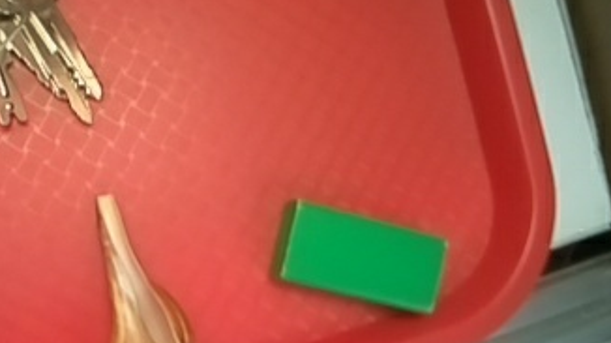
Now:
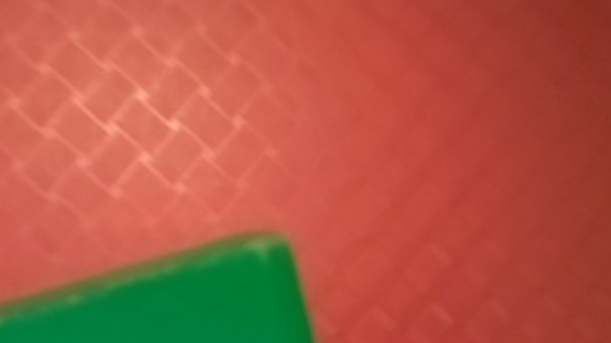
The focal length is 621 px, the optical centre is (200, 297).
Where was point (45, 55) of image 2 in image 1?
[143, 76]
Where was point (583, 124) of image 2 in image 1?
[413, 57]
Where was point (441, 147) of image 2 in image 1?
[345, 84]
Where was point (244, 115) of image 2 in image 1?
[247, 87]
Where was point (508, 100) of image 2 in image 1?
[373, 53]
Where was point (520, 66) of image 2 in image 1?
[375, 35]
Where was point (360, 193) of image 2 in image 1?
[311, 115]
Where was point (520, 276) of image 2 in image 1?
[396, 140]
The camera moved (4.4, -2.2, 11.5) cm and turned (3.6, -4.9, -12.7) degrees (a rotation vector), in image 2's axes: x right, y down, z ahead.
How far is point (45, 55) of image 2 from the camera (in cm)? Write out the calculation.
Same point in image 1: (143, 76)
Lens distortion: small
Corrected for the turn = (143, 76) rotated by (-3.6, 4.9, 12.7) degrees = (241, 118)
Parallax in x = 241 − 45 = 196 px
Pixels from centre = 241 − 200 = 41 px
Depth = (focal length × move right − pixels from centre × move ahead) ÷ parallax = (621 × 4.4 − 41 × 11.5) ÷ 196 = (2732.4 − 471.5) ÷ 196 = 2260.9 ÷ 196 = 11.5 cm
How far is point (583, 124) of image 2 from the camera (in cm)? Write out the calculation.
Same point in image 1: (413, 57)
Lens distortion: too large to triangulate
Estimated depth ≈ 11.9 cm
